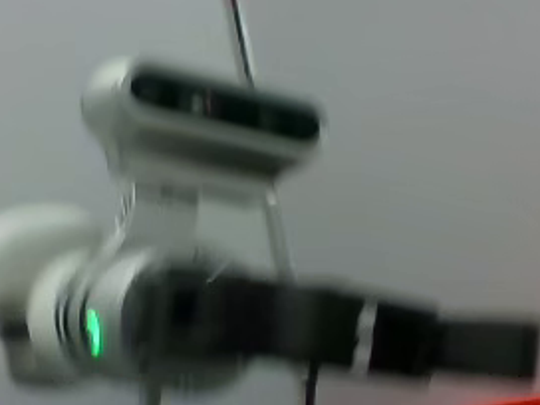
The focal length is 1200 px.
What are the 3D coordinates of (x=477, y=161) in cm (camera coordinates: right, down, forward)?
(12.3, -2.4, 71.5)

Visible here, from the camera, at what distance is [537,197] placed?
0.715m

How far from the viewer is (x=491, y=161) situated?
716 mm

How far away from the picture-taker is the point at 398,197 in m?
0.712

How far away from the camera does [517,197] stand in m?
0.715

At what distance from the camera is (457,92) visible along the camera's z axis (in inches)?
28.26

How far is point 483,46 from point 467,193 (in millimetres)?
88

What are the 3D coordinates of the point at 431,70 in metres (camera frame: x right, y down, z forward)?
(0.096, -0.078, 0.718)

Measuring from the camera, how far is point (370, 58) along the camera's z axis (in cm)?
71.8

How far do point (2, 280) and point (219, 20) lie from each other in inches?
10.51

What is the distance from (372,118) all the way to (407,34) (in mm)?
54

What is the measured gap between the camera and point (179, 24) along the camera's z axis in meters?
0.723

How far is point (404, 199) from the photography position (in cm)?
71.2

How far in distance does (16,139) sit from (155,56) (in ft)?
0.323

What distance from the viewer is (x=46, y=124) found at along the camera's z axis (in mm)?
726

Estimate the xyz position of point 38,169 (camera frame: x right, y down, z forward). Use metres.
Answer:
(-0.140, -0.020, 0.724)

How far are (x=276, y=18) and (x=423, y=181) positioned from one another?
0.130 metres
